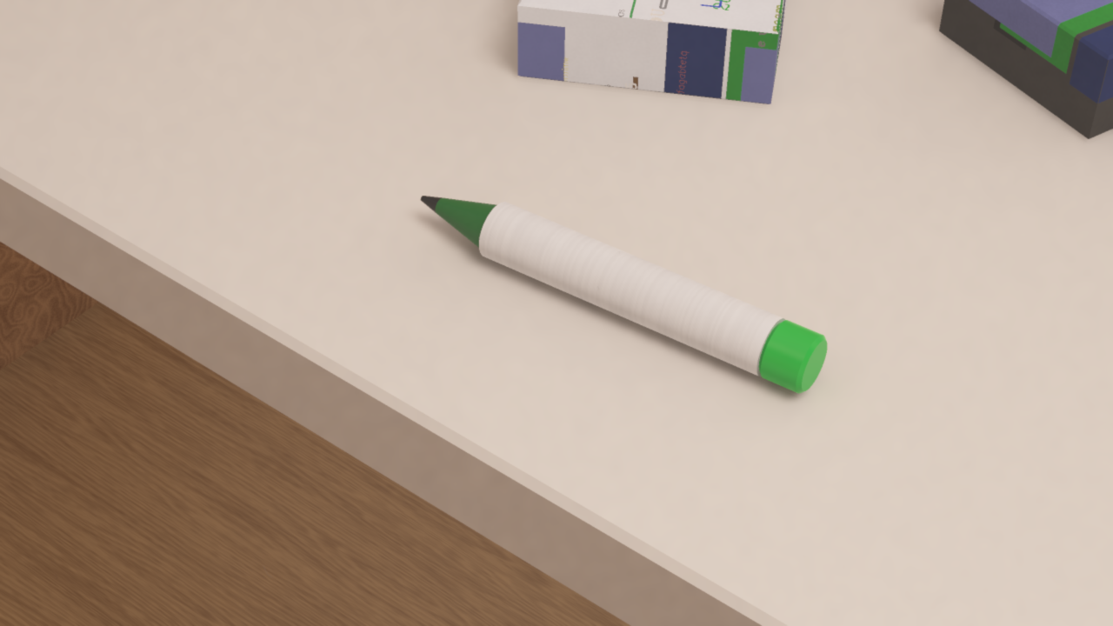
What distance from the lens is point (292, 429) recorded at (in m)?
1.39

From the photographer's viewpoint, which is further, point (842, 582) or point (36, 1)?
point (36, 1)

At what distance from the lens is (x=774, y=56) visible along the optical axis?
539 mm

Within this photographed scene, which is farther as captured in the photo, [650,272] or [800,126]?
[800,126]

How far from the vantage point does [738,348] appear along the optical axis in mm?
461

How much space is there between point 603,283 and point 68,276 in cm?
15.6

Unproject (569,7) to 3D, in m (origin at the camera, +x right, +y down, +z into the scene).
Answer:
(0.004, -0.085, 0.541)

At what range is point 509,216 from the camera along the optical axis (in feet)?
1.60

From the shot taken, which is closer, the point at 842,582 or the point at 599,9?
the point at 842,582

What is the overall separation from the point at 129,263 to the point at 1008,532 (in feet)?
0.76

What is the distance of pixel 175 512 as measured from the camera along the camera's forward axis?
1332mm

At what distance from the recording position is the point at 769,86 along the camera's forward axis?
0.55 metres

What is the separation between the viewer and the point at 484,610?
1271 millimetres

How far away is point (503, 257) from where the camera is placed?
0.49 meters

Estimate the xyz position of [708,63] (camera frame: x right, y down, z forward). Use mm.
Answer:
(43, -70, 544)

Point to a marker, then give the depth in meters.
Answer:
(640, 291), 0.471 meters

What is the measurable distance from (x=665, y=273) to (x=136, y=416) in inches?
38.90
